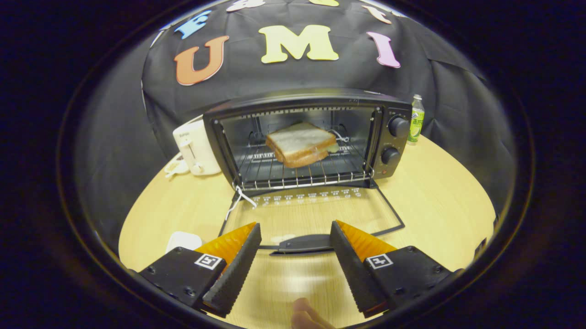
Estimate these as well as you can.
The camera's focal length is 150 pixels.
Along the viewing direction, how far away is point (371, 203)? 0.240 m
Looking at this photo, is point (298, 274) or point (409, 126) farther from where the picture was taken? point (409, 126)
Which one is less deep in the scene, point (303, 161) or point (319, 257)? point (319, 257)
What's the camera depth reading for point (375, 164)? 0.238 m
distance camera point (193, 167) 0.312 m
